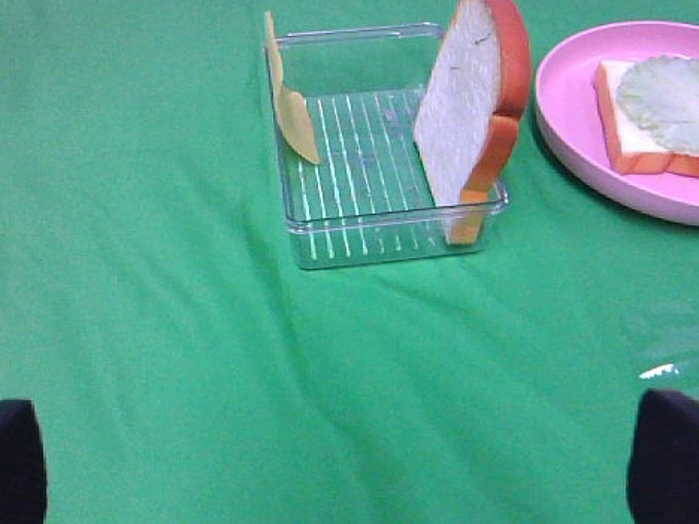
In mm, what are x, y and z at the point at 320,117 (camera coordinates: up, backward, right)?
(110, -556, -22)

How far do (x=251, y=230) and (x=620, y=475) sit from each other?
0.26 metres

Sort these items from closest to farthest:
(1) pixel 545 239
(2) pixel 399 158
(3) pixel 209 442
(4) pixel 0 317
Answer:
(3) pixel 209 442
(4) pixel 0 317
(1) pixel 545 239
(2) pixel 399 158

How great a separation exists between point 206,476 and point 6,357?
0.462 feet

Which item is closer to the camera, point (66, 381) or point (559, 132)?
point (66, 381)

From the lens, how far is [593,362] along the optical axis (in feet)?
1.39

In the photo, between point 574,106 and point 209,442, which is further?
point 574,106

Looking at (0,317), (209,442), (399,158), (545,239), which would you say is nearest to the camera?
(209,442)

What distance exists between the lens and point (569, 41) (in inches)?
22.32

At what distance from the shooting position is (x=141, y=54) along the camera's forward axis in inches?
23.73

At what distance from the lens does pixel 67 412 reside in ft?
1.31

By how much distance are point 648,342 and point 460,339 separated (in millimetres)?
109

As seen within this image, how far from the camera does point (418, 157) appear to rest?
0.53m

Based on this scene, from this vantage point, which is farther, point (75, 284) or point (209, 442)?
point (75, 284)

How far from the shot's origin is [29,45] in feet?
2.00

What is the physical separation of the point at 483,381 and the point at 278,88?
23.7 centimetres

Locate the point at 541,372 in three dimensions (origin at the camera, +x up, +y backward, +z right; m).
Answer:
(-0.062, -0.420, 0.108)

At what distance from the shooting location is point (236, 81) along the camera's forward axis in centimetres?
58.1

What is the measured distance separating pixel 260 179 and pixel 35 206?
152mm

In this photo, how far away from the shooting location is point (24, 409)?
113 mm

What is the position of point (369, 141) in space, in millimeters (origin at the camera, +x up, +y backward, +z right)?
(89, -539, 15)

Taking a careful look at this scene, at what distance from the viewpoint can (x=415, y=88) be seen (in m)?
0.58

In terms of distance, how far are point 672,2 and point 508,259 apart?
34.6 centimetres
